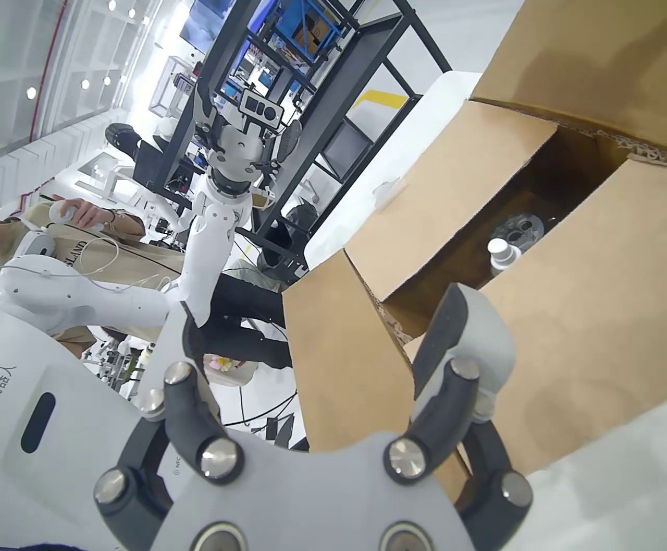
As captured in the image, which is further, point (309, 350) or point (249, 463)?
point (309, 350)

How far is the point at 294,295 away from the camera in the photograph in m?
0.378

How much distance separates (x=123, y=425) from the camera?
1.157ft

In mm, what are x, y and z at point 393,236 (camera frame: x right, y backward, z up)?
(81, -308, 45)

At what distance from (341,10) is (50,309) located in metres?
1.141

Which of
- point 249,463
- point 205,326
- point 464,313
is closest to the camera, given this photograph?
point 249,463

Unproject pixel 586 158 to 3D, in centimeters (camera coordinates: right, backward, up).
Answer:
(22.5, -19.6, 10.1)

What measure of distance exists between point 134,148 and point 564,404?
193.7cm

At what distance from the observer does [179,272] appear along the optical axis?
879 mm

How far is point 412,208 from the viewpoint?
0.982 ft

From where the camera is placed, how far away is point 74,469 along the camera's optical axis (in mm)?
269

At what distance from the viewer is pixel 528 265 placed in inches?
7.13

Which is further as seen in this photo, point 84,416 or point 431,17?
point 431,17

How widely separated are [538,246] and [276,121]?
1.273ft

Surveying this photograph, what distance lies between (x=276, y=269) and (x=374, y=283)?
1312mm

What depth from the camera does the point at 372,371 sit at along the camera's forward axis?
9.54 inches

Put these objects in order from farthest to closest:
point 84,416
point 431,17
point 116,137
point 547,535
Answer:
point 431,17
point 116,137
point 84,416
point 547,535

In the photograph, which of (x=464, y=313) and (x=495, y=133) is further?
(x=495, y=133)

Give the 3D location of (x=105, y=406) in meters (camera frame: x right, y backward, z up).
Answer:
(-0.315, -0.344, -0.187)

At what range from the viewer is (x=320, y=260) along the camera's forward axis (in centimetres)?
67.0

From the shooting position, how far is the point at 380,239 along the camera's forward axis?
12.61 inches

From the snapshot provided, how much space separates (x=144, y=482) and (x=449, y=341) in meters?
0.094

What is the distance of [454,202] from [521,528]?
0.343 meters
